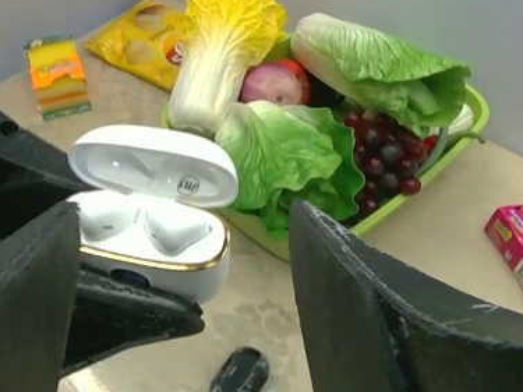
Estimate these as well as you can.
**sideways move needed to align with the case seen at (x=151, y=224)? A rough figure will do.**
1 cm left.

